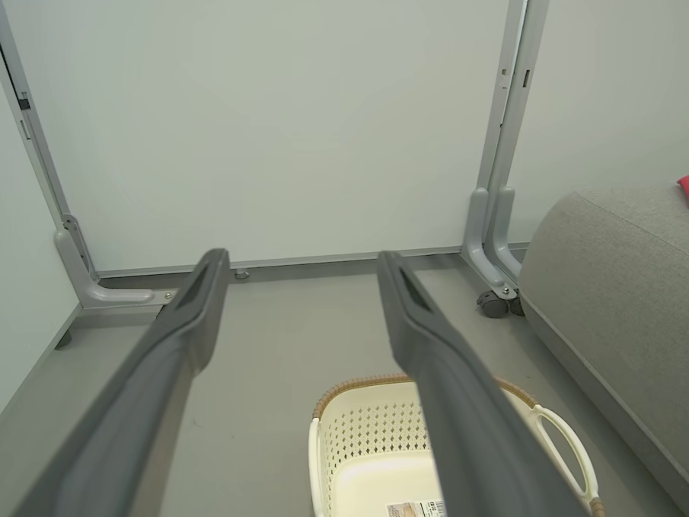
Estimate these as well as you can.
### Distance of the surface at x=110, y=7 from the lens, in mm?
582

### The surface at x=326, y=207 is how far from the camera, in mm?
877

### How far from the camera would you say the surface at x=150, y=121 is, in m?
0.696

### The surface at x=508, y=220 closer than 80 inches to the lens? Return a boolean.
true

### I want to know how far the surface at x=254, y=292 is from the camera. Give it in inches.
36.8

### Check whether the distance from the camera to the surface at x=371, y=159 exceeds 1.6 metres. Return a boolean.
false

